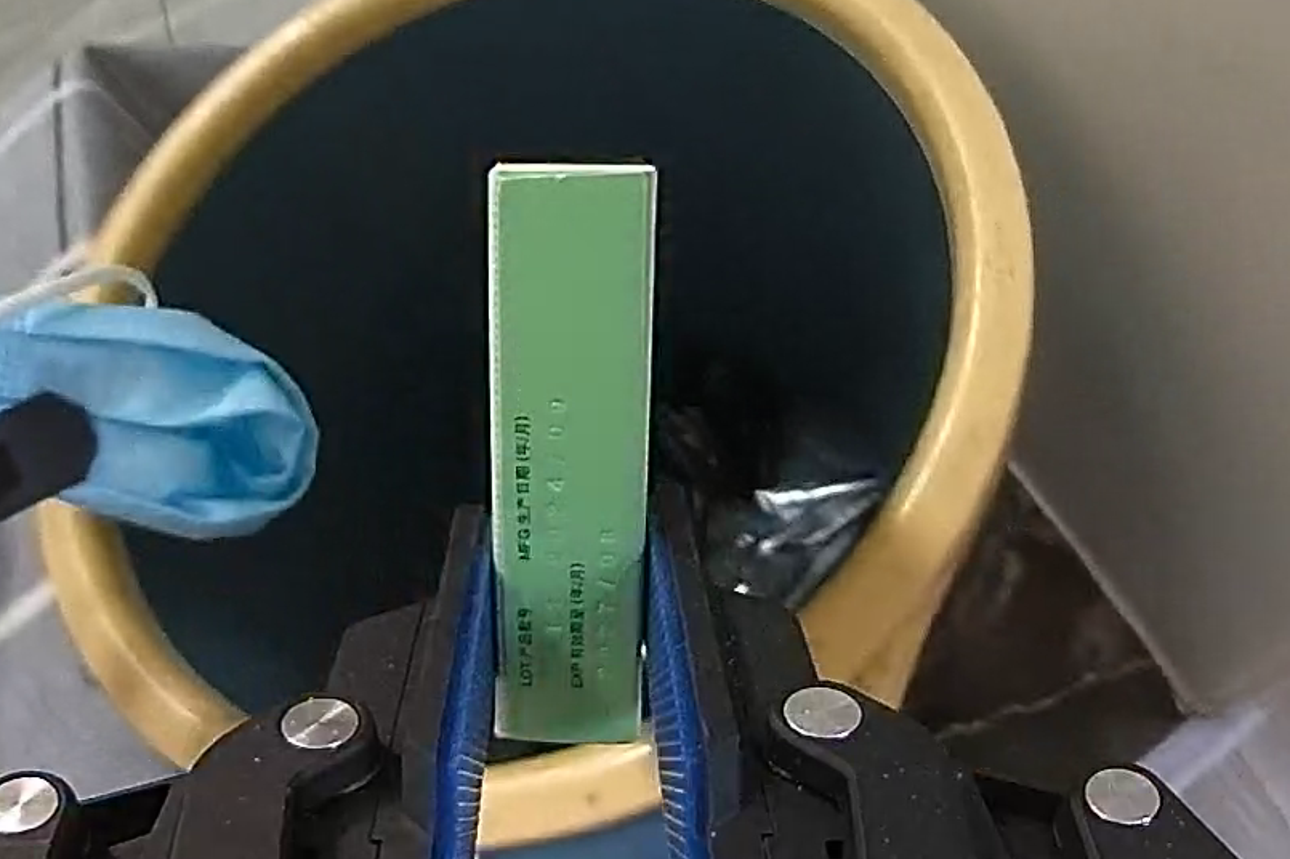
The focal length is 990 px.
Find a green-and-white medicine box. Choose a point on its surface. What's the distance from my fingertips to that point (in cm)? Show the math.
Where the fingertips would meet: pixel (582, 564), depth ≈ 12.9 cm
Green-and-white medicine box: pixel (572, 446), depth ≈ 10.8 cm
Ahead = object depth - fingertip depth = 10.8 - 12.9 = -2.1 cm
Right of the fingertips ≈ -0.1 cm
Down from the fingertips ≈ -1.9 cm
Distance = √(ahead² + right² + down²) = √((-2.1)² + (-0.1)² + (-1.9)²) = 2.8 cm
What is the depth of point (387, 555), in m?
0.367
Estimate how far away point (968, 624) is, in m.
0.375
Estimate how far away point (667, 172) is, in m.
0.338
